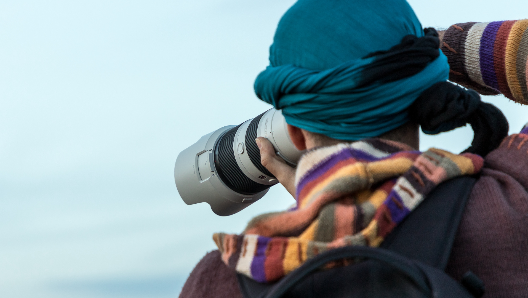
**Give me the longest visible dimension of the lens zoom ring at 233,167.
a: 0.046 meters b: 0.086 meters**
b

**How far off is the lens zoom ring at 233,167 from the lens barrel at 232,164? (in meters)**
0.004 meters

